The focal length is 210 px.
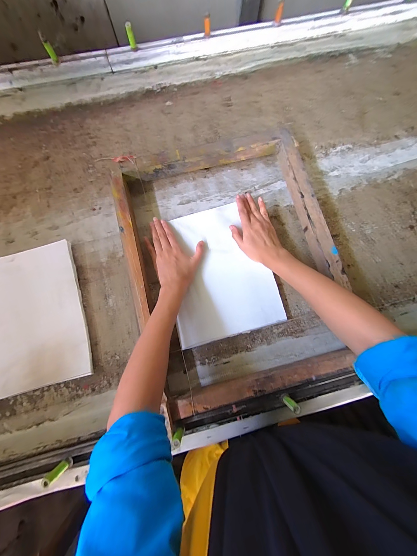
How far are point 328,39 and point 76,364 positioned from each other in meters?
1.02

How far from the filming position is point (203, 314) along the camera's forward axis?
0.42 metres

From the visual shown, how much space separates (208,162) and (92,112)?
1.104 feet

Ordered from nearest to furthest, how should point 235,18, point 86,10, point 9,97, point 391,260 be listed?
point 391,260 < point 9,97 < point 86,10 < point 235,18

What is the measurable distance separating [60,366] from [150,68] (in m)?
0.75

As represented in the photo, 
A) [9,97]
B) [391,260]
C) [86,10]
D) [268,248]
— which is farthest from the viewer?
[86,10]

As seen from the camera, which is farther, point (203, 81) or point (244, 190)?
point (203, 81)

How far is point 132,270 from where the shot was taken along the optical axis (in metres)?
0.40

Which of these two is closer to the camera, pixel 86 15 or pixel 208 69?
pixel 208 69

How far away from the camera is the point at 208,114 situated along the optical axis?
0.52 meters

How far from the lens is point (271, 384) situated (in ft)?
1.16

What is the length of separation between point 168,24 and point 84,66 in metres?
0.52

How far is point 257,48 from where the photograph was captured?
22.32 inches

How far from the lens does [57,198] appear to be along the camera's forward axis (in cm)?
47.5

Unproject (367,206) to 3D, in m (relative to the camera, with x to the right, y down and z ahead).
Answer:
(0.361, -0.164, 0.474)

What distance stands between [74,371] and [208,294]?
0.29m

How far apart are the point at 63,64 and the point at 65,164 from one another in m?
0.25

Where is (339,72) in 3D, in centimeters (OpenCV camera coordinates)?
(34.8, -54.6, 55.2)

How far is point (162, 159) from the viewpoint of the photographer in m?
0.44

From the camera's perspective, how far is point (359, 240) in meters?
0.46

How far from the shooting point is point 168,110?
51.9 centimetres

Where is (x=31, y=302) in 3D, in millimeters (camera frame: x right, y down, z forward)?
(-348, 47, 408)
